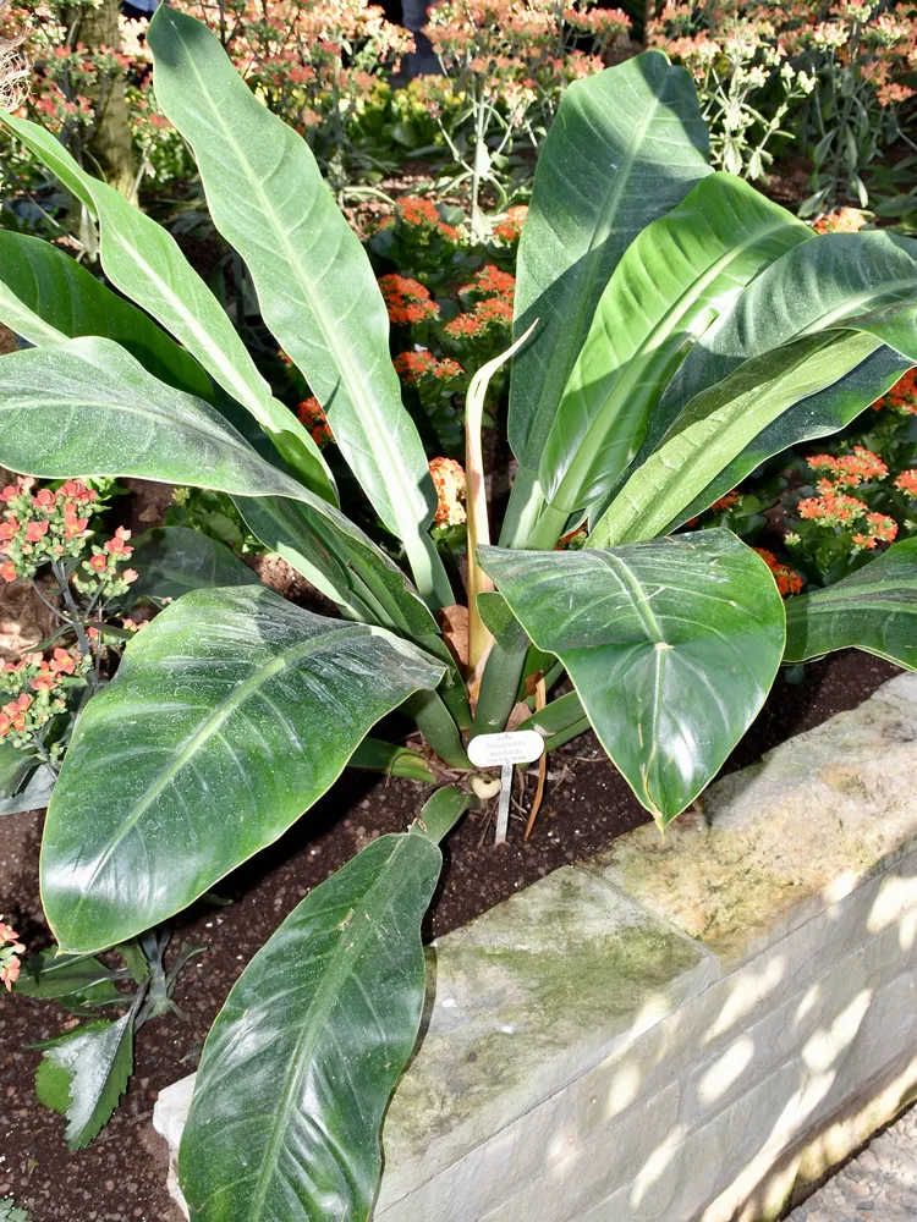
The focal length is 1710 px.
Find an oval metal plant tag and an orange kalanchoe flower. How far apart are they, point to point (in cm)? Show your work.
Oval metal plant tag: pixel (505, 760), depth ≈ 171.5 cm
Orange kalanchoe flower: pixel (850, 467), depth ≈ 220.5 cm
Gap across the image ≈ 56.7 cm
Depth gap = 220.5 - 171.5 = 49.0 cm
Total distance = sqrt(gap across the image^2 + depth gap^2) = sqrt(56.7^2 + 49.0^2) = 74.9 cm
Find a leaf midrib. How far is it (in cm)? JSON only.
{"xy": [327, 336], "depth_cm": 188.1}
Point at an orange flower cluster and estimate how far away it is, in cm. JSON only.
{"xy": [847, 516], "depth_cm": 214.1}
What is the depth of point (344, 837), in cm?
187.6
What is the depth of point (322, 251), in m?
1.882
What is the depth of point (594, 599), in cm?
142.0
